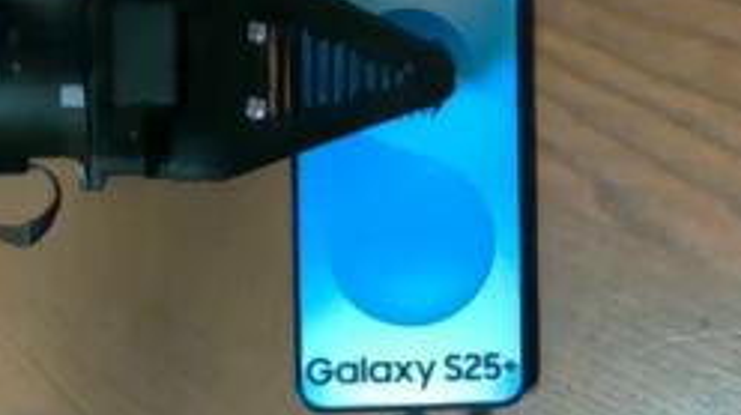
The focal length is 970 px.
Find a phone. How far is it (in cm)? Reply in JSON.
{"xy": [410, 189], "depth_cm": 31.7}
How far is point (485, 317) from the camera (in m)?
0.316
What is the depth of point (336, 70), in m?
0.285
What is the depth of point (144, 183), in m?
0.436
